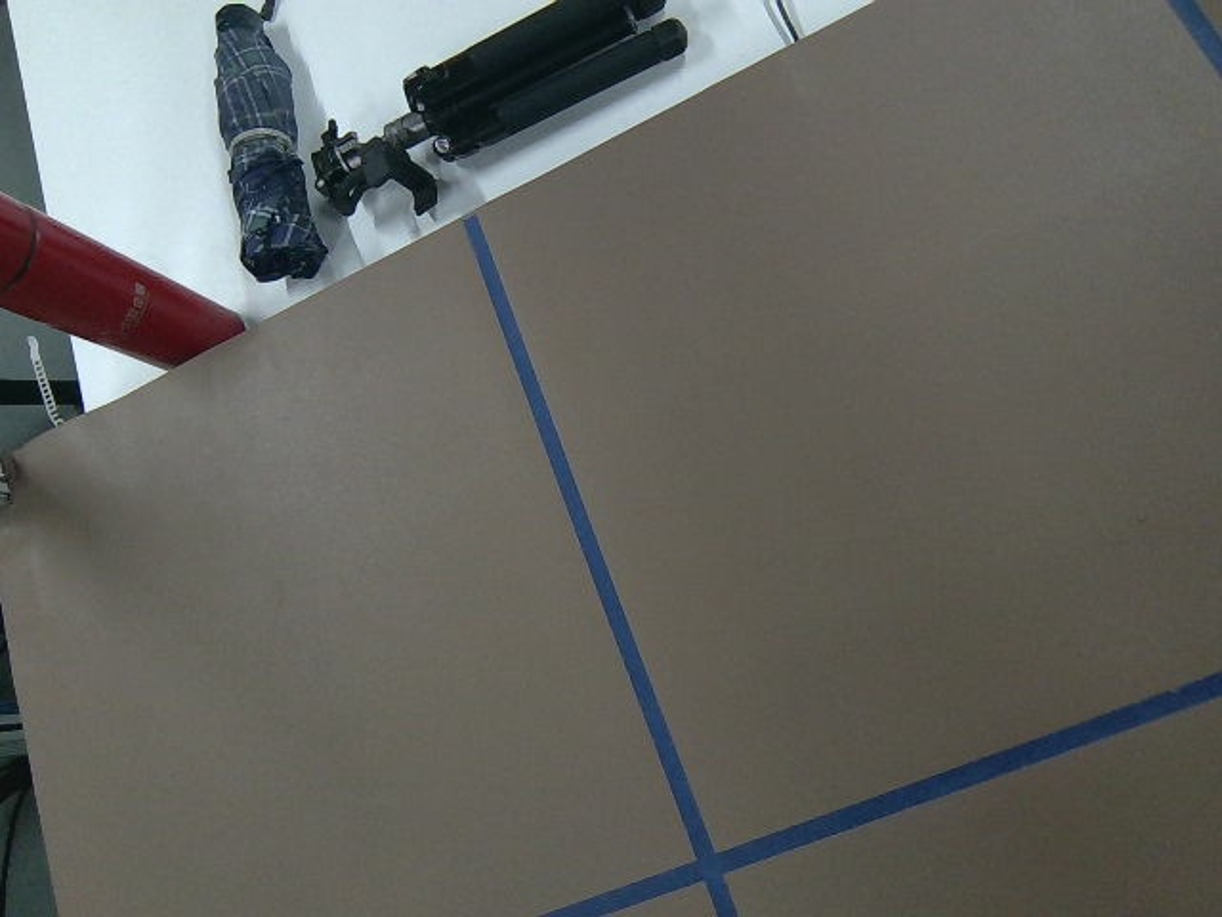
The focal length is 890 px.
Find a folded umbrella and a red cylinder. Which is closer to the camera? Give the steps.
Folded umbrella: pixel (264, 144), depth ≈ 68.4 cm
Red cylinder: pixel (96, 297), depth ≈ 57.4 cm
Comparison: 57.4 < 68.4
Closer to the camera: red cylinder
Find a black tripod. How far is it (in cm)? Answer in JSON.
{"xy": [516, 77], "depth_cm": 63.6}
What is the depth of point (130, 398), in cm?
60.7
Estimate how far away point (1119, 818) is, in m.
0.405
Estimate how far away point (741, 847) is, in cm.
44.7
